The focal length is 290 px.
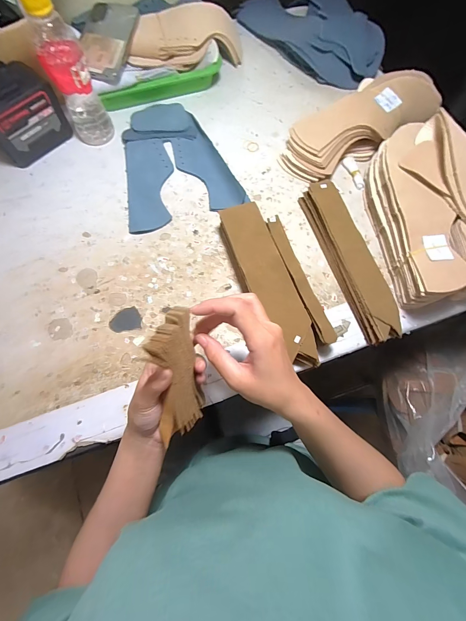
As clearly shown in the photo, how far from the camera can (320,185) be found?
1.404ft

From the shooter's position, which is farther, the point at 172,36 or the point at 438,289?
the point at 172,36

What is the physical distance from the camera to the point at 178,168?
48.3cm

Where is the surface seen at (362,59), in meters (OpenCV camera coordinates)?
(0.232, -0.451, 0.514)

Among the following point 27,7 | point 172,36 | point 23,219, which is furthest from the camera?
point 172,36

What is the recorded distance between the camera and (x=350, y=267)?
0.385 meters

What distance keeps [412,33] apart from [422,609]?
6.722ft

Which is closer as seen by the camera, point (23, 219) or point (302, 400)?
point (302, 400)

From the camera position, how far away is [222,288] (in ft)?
1.378

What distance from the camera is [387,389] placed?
580 mm

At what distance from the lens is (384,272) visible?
433 mm

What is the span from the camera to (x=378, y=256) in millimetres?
441

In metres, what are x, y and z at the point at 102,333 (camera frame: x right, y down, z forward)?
(-0.180, 0.032, 0.396)

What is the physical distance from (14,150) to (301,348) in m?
0.529

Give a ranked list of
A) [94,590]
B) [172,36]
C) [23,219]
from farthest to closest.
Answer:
[172,36] → [23,219] → [94,590]

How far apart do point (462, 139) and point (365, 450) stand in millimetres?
405

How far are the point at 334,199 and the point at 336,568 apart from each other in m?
0.413

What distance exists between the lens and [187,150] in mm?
496

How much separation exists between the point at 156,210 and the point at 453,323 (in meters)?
0.620

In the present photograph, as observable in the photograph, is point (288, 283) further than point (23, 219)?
No

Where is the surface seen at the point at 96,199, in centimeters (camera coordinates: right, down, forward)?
(-22.0, -17.9, 46.2)

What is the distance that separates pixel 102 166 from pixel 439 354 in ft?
2.360

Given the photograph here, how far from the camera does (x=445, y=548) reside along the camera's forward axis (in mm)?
201
